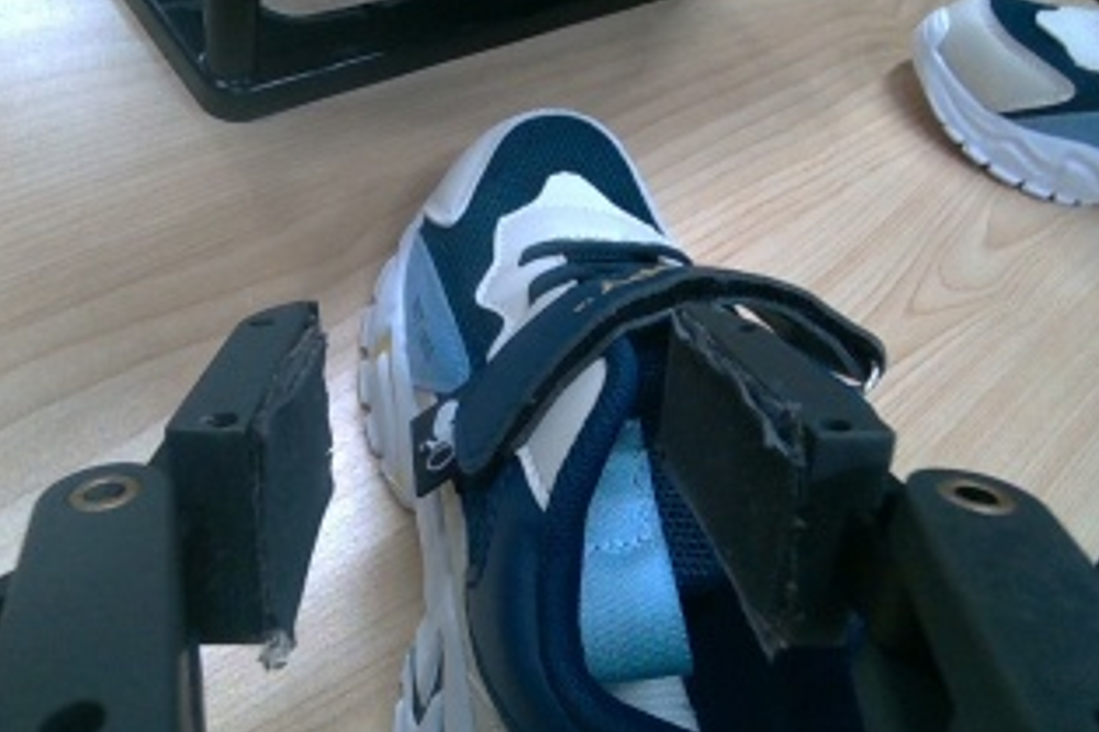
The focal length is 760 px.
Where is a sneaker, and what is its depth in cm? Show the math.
Location: (1051, 82)
Endpoints: (1047, 197), (1062, 9)
Span in the image = √((1062 − 1047)² + (197 − 9)²) = 189 px
Physical span ≈ 8.1 cm
Distance = focal length × physical span / span in the image = 760 × 8.1 / 189 = 32.6 cm
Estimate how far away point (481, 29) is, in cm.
29.8
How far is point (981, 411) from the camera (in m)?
0.277
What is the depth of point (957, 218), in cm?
33.1
